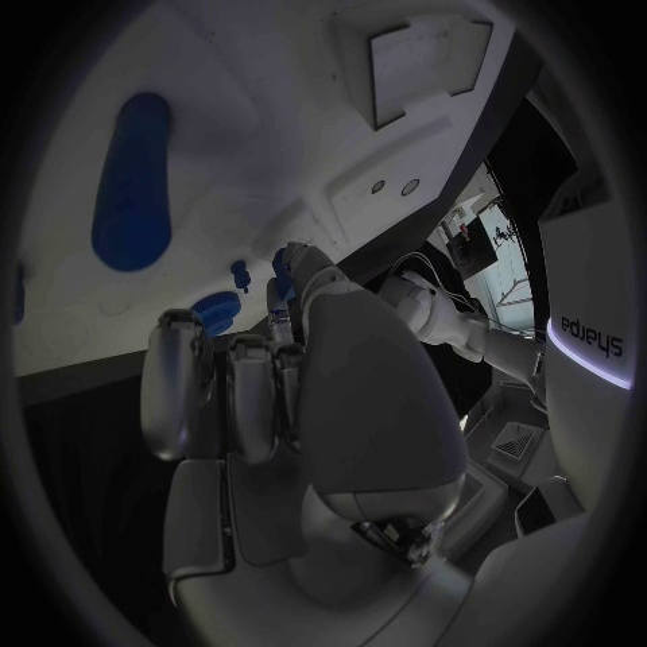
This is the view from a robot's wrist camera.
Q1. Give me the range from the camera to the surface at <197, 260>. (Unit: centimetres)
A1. 10.6 centimetres

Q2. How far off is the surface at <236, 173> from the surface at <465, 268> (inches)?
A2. 69.9 inches

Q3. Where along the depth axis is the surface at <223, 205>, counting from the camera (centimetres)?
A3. 8.2 centimetres

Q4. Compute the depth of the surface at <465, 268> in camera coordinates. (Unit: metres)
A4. 1.231 metres

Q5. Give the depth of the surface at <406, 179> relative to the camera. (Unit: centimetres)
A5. 13.6 centimetres

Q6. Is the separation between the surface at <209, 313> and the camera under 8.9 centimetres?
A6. no

